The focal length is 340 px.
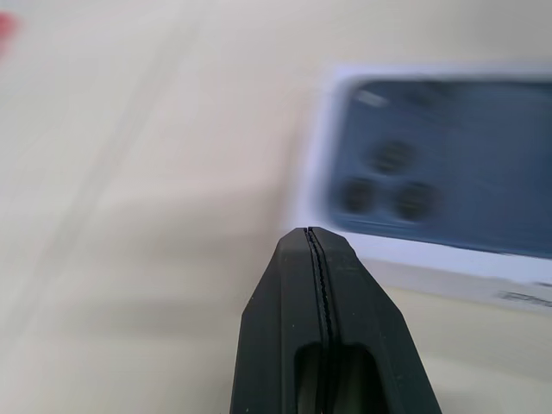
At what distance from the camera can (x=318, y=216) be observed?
11.7 cm

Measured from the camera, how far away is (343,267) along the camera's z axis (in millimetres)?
72

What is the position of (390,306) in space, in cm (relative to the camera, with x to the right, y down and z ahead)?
(2.2, 1.9, 6.6)

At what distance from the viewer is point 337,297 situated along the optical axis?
0.212 feet

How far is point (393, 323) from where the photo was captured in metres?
0.06

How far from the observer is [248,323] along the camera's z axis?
0.07m

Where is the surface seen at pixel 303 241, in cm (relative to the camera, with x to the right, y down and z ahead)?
(0.6, 0.8, 8.4)

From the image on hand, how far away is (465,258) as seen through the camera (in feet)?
0.33

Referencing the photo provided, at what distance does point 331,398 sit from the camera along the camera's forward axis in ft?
0.21

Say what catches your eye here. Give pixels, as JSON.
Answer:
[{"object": "lid", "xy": [440, 165]}]

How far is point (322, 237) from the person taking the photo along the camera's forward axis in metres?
0.09
